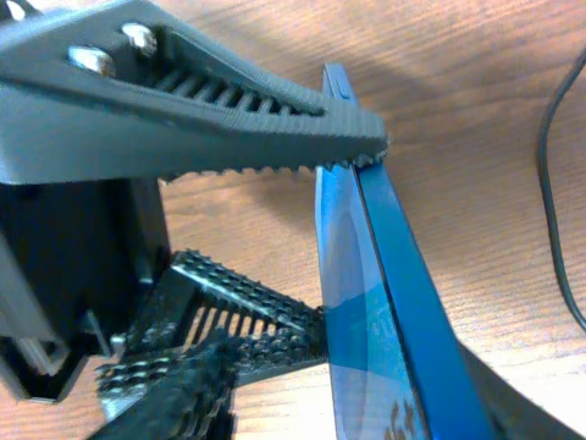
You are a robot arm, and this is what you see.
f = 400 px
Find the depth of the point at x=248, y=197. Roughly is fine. Roughly 34cm from the viewpoint.
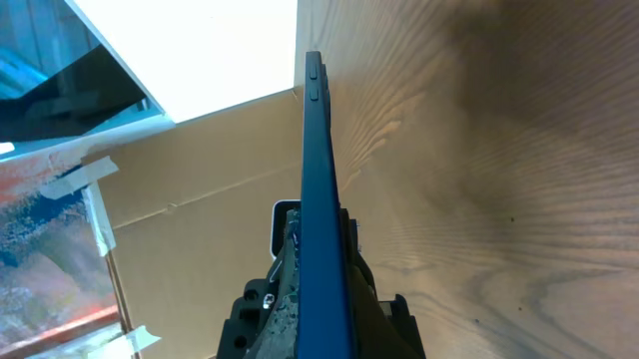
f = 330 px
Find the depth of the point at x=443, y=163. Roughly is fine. Roughly 33cm from the viewpoint.
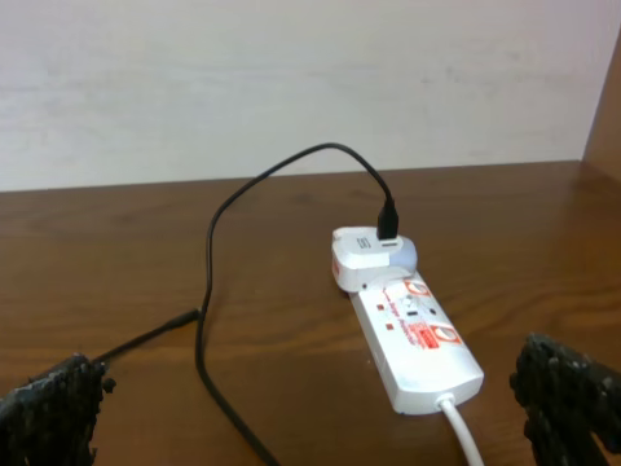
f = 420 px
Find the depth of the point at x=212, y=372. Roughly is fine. Roughly 31cm from the viewpoint.
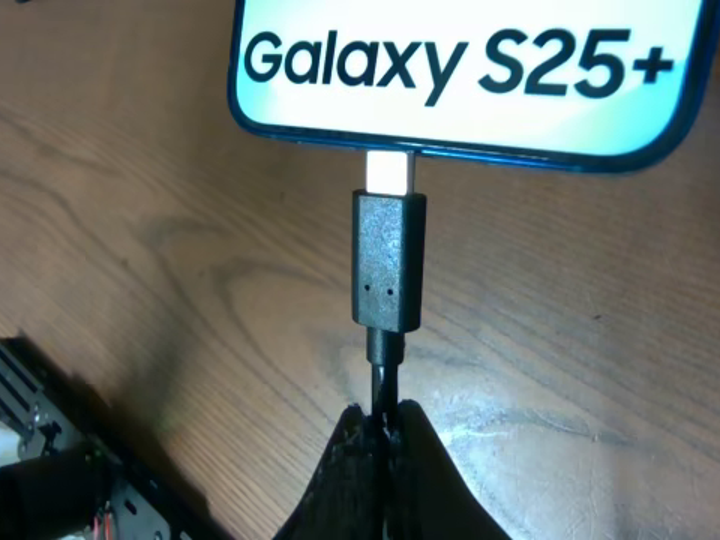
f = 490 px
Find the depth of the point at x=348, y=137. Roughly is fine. Roughly 8cm from the viewpoint.
